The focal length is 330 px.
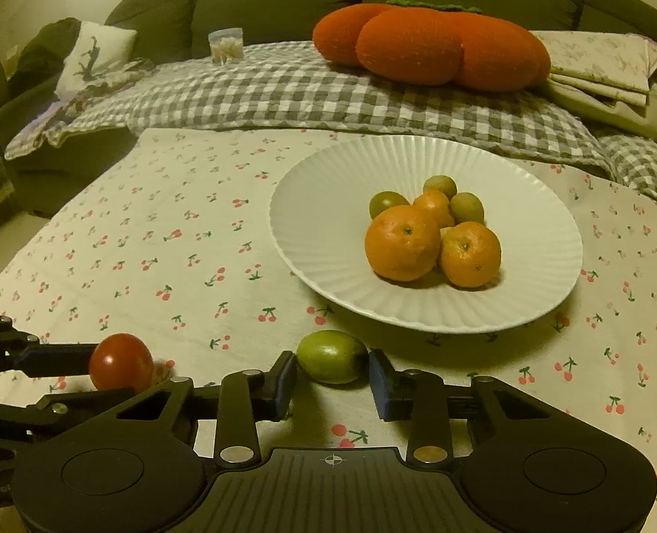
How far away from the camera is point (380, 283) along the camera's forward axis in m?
0.18

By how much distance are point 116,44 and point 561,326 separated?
141.1 centimetres

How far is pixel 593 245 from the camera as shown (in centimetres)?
22.4

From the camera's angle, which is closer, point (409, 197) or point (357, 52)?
point (409, 197)

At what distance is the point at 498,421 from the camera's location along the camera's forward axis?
6.3 cm

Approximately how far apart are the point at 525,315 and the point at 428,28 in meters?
0.35

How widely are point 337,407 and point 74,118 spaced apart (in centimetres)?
90.7

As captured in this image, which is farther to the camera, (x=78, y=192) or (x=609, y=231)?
(x=78, y=192)

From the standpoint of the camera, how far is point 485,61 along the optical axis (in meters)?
0.30

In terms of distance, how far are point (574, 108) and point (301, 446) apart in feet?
1.99

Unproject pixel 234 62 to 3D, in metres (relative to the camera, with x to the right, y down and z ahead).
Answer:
(-0.188, -0.408, 0.546)

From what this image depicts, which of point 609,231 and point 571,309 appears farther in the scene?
point 609,231

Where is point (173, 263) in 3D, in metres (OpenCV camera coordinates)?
(-0.120, -0.003, 0.236)

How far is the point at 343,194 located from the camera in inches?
9.74

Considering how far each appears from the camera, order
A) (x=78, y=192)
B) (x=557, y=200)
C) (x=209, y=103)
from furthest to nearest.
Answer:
(x=78, y=192) > (x=209, y=103) > (x=557, y=200)

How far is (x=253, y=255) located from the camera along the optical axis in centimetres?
23.1

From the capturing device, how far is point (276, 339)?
0.18 meters

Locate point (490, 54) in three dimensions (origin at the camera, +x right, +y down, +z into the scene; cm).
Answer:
(18.7, -25.0, 29.2)

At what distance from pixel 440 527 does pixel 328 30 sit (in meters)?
0.48

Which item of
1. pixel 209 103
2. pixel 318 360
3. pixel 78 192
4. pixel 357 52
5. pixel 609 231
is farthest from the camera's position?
pixel 78 192

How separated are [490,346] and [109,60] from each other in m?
1.37

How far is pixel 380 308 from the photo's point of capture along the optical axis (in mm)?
147

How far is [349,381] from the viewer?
144 mm
